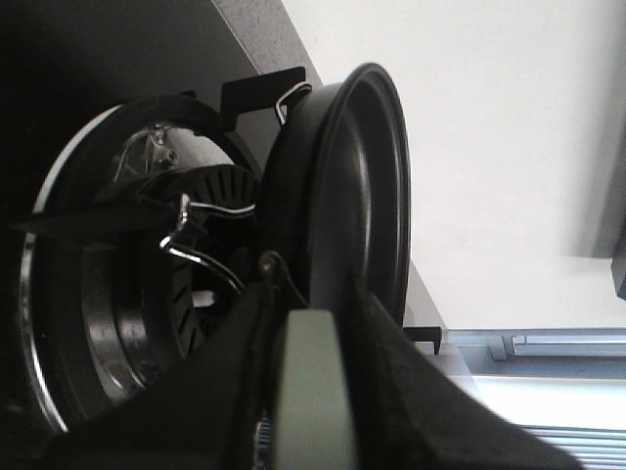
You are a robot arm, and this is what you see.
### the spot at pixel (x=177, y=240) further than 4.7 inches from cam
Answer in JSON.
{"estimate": true}

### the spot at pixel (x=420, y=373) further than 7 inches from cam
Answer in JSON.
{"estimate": false}

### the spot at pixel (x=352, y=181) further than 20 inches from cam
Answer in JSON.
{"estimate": false}

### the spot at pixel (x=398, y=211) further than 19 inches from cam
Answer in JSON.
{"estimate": false}

